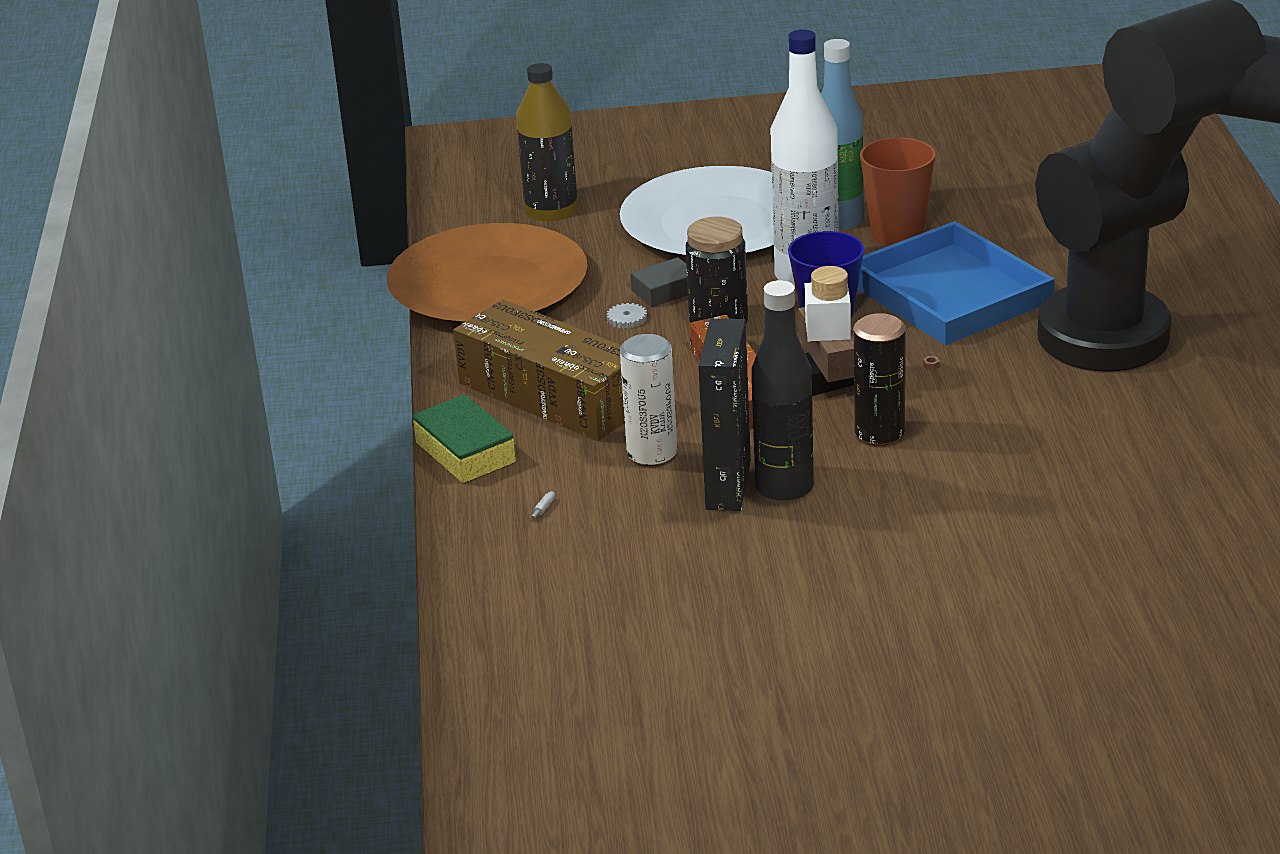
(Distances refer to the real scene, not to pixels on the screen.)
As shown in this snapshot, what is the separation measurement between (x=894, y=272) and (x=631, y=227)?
1.081 ft

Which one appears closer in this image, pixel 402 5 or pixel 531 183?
pixel 531 183

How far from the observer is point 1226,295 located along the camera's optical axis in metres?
2.75

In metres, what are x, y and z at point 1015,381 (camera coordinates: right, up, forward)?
(0.407, 0.049, 2.623)

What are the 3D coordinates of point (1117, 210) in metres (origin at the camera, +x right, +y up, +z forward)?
(0.499, 0.226, 2.525)

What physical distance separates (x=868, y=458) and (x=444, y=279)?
2.064ft

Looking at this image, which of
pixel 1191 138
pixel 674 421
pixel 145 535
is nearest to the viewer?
pixel 145 535

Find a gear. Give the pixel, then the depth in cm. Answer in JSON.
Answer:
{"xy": [626, 316], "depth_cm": 277.1}

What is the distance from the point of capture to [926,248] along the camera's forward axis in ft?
9.38

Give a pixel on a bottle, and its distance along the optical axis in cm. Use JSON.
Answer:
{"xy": [546, 149], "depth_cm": 294.0}

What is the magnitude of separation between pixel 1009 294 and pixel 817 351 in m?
0.26

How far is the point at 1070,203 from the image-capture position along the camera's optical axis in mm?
2556

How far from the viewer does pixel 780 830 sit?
204.7 cm

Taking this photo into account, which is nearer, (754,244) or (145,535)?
(145,535)

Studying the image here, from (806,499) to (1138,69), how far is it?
54.0 cm

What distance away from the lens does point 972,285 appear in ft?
9.18

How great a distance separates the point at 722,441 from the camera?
2.40 meters

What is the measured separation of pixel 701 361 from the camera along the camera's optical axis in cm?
236.2

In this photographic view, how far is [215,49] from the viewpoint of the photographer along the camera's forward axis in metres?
5.06
